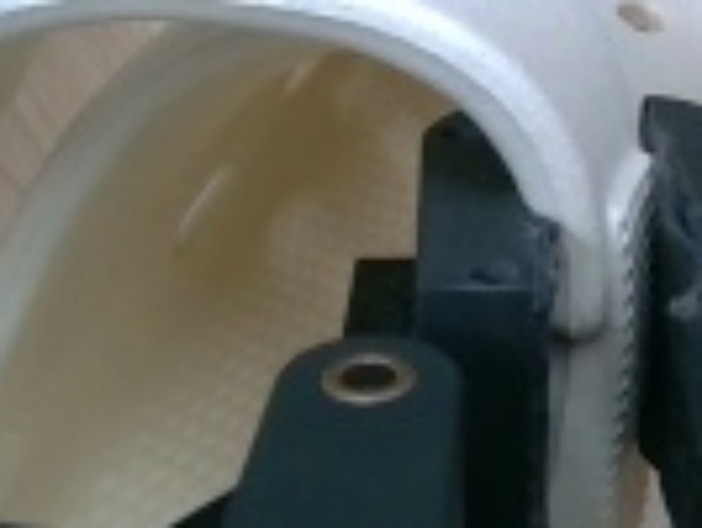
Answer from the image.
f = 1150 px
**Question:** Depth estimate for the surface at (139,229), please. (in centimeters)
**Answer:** about 15.8 cm

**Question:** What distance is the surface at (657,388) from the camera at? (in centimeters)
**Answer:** about 9.0 cm

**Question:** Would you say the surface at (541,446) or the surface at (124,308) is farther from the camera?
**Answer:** the surface at (124,308)

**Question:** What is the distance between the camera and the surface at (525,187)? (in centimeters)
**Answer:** about 8.6 cm

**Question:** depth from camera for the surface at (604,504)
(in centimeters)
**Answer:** about 9.2 cm

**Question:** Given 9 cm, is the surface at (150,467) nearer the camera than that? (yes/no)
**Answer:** no

